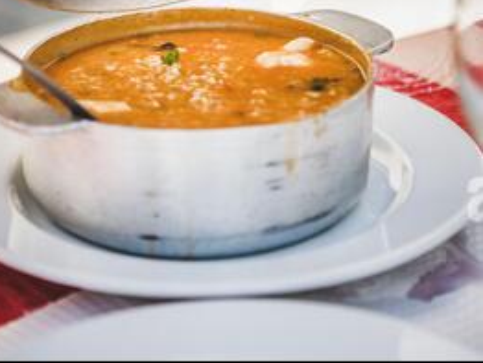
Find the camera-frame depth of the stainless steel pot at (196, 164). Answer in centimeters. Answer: 76.7
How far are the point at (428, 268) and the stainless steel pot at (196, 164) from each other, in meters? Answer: 0.124
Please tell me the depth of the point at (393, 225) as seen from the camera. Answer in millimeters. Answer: 802
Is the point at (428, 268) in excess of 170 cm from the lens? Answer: no
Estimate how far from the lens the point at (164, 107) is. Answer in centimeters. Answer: 85.8
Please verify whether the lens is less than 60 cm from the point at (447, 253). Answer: no
